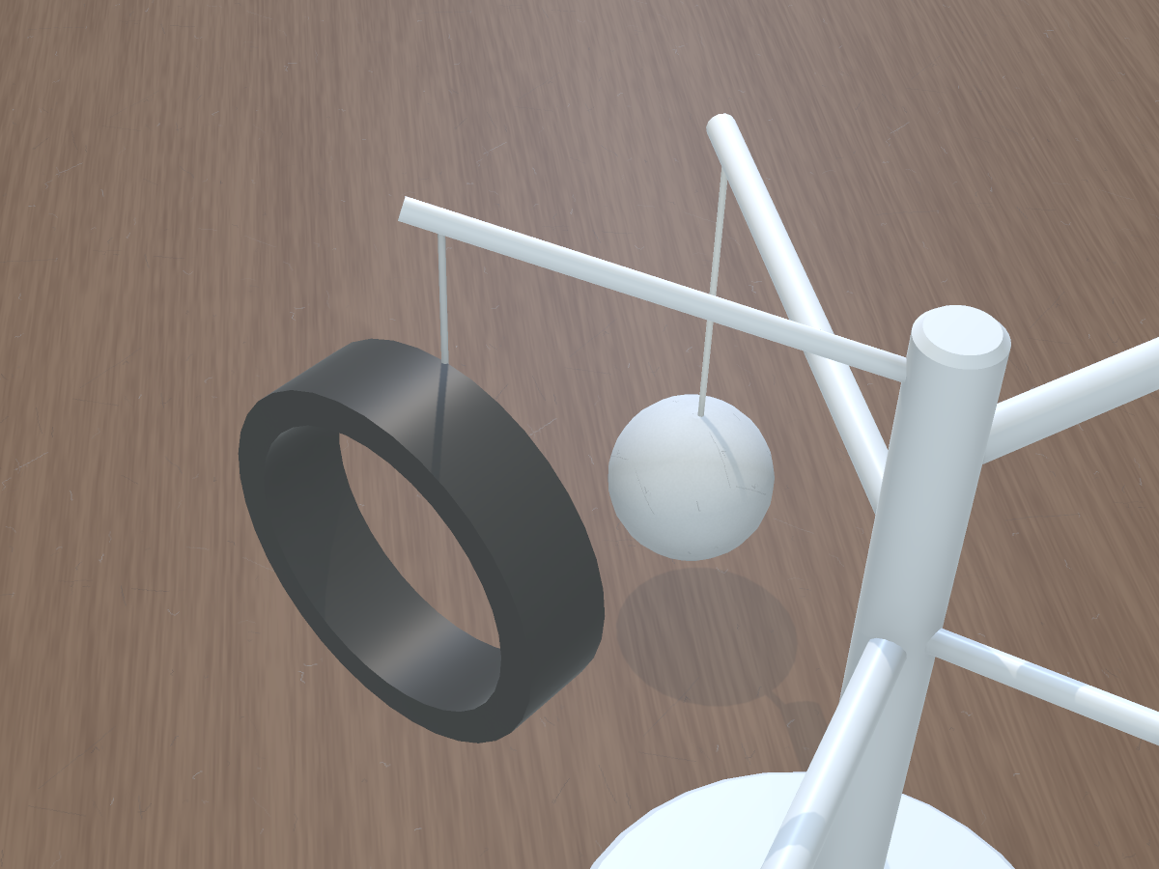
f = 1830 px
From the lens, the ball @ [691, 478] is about 59.8 cm away.
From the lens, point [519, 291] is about 80.4 cm away.
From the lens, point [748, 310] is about 37.6 cm away.
